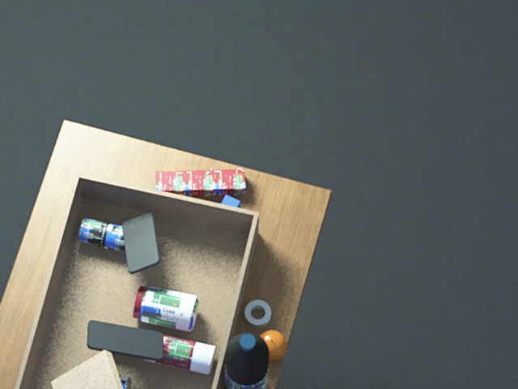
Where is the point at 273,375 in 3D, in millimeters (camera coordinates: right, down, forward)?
(30, 381, 4281)

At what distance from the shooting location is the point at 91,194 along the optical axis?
439.0cm

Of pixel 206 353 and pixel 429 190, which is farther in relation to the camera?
pixel 429 190

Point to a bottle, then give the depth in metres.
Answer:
(246,362), 4.017 metres

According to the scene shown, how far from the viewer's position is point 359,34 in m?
5.440

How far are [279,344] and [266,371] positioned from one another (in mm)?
153

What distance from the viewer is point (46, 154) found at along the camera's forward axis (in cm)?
529.3

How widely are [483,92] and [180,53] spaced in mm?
813

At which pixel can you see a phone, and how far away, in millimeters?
(141,243), 4287 millimeters

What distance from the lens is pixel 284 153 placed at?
5.305 m

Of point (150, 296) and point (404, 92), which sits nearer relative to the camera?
point (150, 296)

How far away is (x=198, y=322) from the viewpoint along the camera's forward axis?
4320 millimetres

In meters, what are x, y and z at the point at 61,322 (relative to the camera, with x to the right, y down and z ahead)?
(-0.419, 0.271, 4.315)

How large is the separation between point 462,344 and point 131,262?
1.180m

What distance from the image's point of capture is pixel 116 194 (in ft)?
14.293

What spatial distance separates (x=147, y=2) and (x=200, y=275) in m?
1.318

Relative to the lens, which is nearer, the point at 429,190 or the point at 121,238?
the point at 121,238

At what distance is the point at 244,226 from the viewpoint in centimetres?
436.0

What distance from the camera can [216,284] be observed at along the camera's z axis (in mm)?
4352
